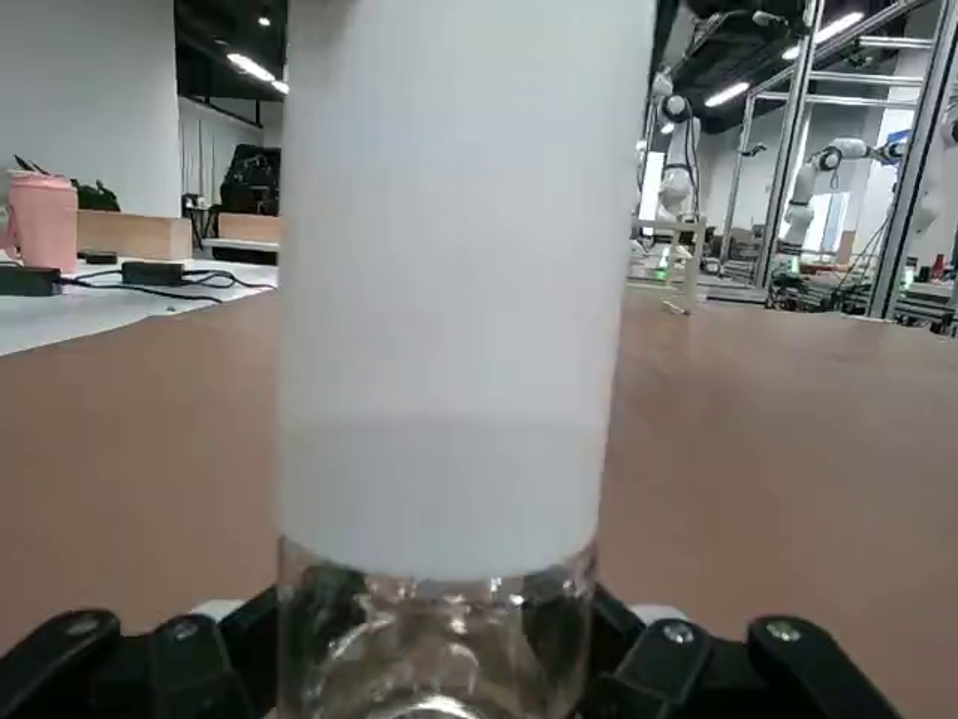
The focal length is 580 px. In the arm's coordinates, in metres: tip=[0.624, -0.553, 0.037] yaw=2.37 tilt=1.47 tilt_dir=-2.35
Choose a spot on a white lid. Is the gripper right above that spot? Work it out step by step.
White lid: pixel (457, 270)
Spot straight below the gripper: (442, 682)
Offset right in the picture ≈ 0.000 m
Offset up in the picture ≈ -0.063 m (measured parallel to the ground, though from here the point appears above the landing spot)
Picture right, in the arm's axes = (cos(yaw), sin(yaw)) = (cos(2.37), sin(2.37)) = (-0.717, 0.697)
Picture up, in the arm's axes = (-sin(yaw), cos(yaw)) = (-0.697, -0.717)
Move = offset right × picture right + offset up × picture up = 0.000 × (-0.717, 0.697) + (-0.063) × (-0.697, -0.717) = (0.044, 0.045) m
Target = tip + move = (0.624, -0.553) + (0.044, 0.045) = (0.668, -0.508) m
Length of the move = √(0.044² + 0.045²) = 0.063 m
Lined up (within 0.02 m)? 0.063 ≥ 0.02, so no
